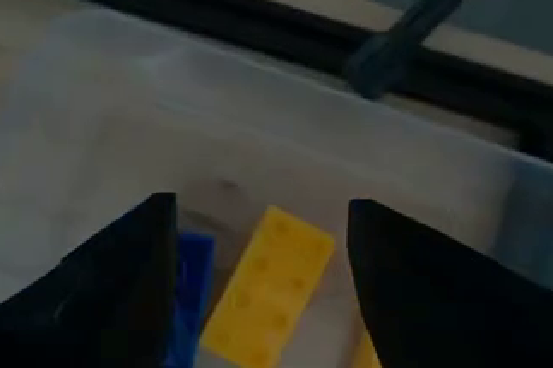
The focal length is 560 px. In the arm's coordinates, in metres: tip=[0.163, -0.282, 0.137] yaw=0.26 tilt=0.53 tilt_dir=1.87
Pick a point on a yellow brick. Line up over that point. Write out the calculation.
Yellow brick: at (288, 252)
Going straight down, the gripper lands at: (246, 216)
Error right in the picture ≈ 0.017 m
Error up in the picture ≈ -0.015 m
Picture right, in the arm's axes = (cos(yaw), sin(yaw)) = (cos(0.26), sin(0.26)) = (0.966, 0.257)
Picture up, in the arm's axes = (-sin(yaw), cos(yaw)) = (-0.257, 0.966)
Move = error right × picture right + error up × picture up = 0.017 × (0.966, 0.257) + (-0.015) × (-0.257, 0.966) = (0.020, -0.010) m
Target = tip + move = (0.163, -0.282) + (0.020, -0.010) = (0.183, -0.292) m
Length of the move = √(0.020² + (-0.010)²) = 0.022 m
Lined up before moving (within 0.02 m)? 0.022 ≥ 0.02, so no
